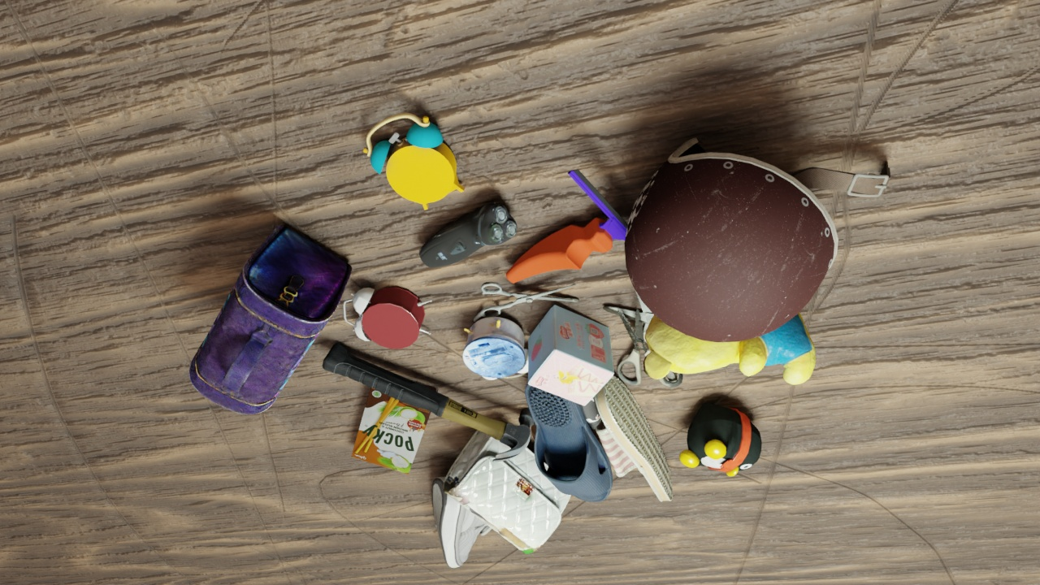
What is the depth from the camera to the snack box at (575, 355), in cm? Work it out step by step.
Edges: (570, 310), (570, 401)
Physical size across the line of sight ≈ 12.7 cm
Size in the image = 401 − 310 = 91 px
Focal length ≈ 750 px
Distance = focal length × physical size / size in the image = 750 × 12.7 / 91 = 104.7 cm
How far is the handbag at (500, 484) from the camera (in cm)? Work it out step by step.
Edges: (461, 451), (557, 529)
Physical size across the line of sight ≈ 19.6 cm
Size in the image = √((557 − 461)² + (529 − 451)²) = 124 px
Distance = focal length × physical size / size in the image = 750 × 19.6 / 124 = 118.5 cm
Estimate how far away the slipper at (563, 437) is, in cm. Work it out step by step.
Edges: (531, 386), (589, 501)
Physical size across the line of sight ≈ 19.4 cm
Size in the image = √((589 − 531)² + (501 − 386)²) = 129 px
Distance = focal length × physical size / size in the image = 750 × 19.4 / 129 = 112.8 cm
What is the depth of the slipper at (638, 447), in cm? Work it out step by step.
Edges: (604, 387), (672, 497)
Physical size across the line of sight ≈ 19.5 cm
Size in the image = √((672 − 604)² + (497 − 387)²) = 129 px
Distance = focal length × physical size / size in the image = 750 × 19.5 / 129 = 113.4 cm
